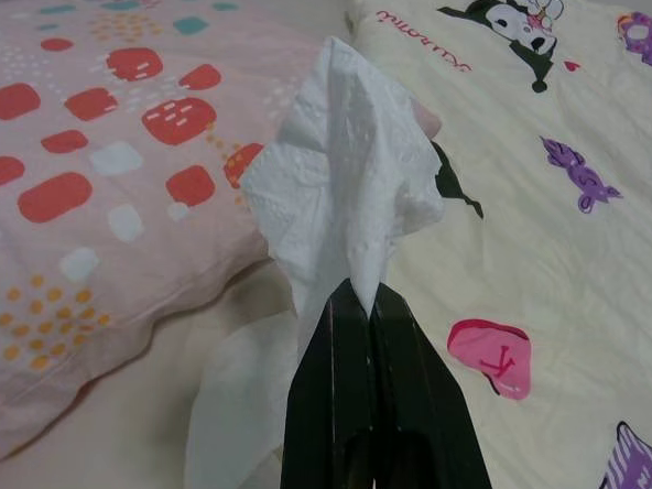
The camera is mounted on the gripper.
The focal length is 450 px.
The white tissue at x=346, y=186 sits 0.129 m from the camera.
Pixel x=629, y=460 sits 0.331 m from the camera.
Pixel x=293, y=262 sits 0.151 m from the camera.
